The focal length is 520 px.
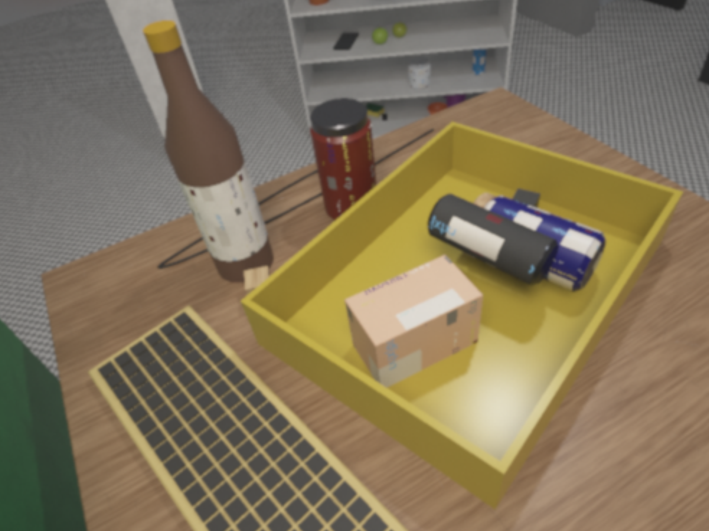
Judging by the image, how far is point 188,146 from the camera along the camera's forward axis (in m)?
0.53

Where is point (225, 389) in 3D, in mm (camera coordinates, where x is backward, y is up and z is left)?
(-533, -127, 132)

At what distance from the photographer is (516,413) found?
0.49 metres

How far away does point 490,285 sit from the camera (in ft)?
2.01

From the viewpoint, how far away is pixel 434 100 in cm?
247.8

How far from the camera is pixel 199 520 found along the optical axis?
446 millimetres

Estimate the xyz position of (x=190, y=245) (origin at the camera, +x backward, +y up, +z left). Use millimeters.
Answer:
(-720, 27, 225)

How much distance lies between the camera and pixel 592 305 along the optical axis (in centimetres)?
57.5

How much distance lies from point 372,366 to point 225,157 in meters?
0.26

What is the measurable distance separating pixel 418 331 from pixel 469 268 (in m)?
0.17

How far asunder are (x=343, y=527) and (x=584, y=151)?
0.63 meters

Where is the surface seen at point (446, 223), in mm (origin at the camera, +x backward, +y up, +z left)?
(-567, 45, -99)

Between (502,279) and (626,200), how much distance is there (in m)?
0.18

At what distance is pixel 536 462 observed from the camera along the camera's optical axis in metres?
0.46

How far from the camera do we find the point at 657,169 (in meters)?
1.97

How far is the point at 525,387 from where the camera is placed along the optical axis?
0.51m

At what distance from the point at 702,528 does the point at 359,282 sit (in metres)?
0.40
